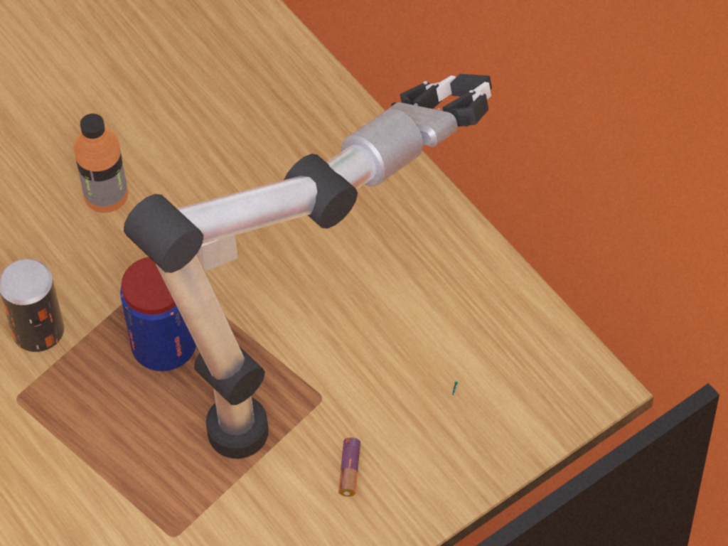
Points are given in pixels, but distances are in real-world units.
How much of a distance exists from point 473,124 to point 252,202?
1.024ft

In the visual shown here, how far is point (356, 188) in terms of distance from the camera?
264.1 cm

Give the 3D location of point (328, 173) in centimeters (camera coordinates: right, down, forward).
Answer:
(-3.9, -10.8, 260.4)

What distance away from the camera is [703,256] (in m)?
3.83

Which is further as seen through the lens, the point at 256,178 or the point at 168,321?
the point at 256,178

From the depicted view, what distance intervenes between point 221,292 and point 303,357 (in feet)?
0.47

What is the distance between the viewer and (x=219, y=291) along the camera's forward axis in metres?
3.05

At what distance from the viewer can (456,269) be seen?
10.034ft

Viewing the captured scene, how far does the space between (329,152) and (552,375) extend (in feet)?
1.44

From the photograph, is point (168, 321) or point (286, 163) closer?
point (168, 321)

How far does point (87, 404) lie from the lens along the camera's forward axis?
296.5cm

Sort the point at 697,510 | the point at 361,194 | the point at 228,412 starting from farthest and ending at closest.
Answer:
1. the point at 697,510
2. the point at 361,194
3. the point at 228,412

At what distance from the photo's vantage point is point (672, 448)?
2845mm

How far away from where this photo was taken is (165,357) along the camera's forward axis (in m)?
2.96

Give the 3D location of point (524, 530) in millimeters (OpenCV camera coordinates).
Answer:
(181, 292, 2728)

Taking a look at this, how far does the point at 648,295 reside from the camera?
3798mm

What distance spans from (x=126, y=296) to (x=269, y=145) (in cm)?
38.7

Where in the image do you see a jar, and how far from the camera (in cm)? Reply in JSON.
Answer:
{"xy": [153, 319], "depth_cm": 287.7}

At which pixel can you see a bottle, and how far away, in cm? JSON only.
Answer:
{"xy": [100, 166], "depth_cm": 302.7}
